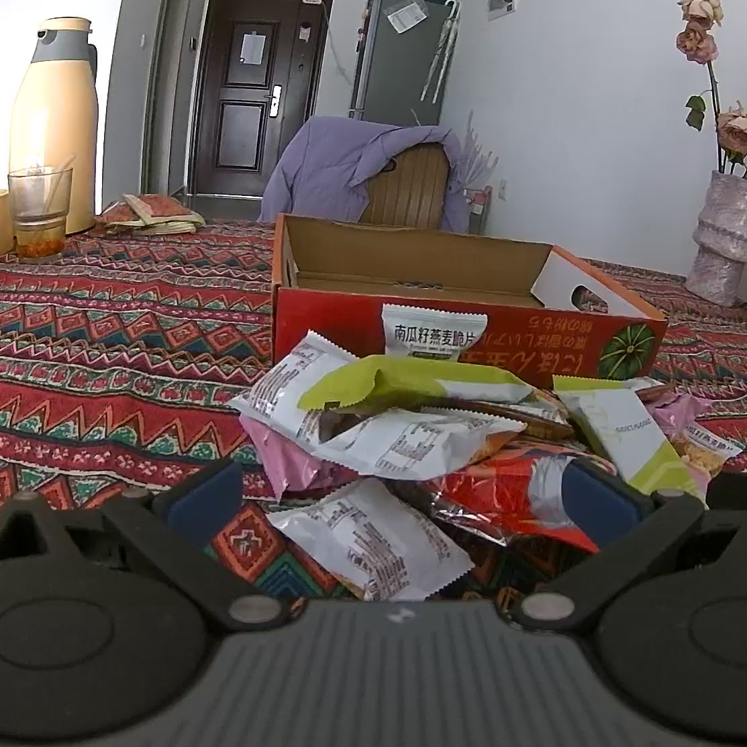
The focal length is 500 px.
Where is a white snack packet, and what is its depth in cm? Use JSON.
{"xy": [399, 445], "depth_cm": 20.7}
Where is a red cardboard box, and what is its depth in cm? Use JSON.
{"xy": [335, 272], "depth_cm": 54.5}
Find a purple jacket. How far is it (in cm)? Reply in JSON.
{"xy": [327, 163], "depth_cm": 126.3}
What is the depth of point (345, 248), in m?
0.537
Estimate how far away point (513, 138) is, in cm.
200.4
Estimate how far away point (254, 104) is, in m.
4.245
